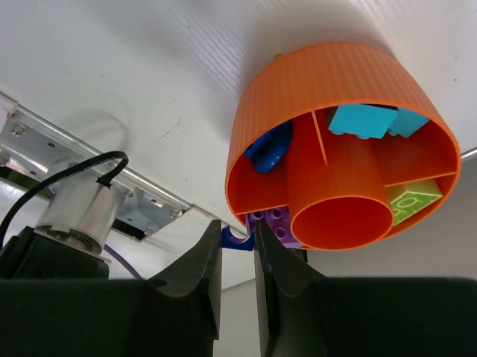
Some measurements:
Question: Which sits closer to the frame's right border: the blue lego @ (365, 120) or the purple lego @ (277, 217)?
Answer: The blue lego

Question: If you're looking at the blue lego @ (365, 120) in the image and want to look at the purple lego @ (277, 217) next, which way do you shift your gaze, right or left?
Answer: Left

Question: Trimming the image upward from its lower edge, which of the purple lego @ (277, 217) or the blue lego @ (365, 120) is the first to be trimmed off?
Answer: The purple lego

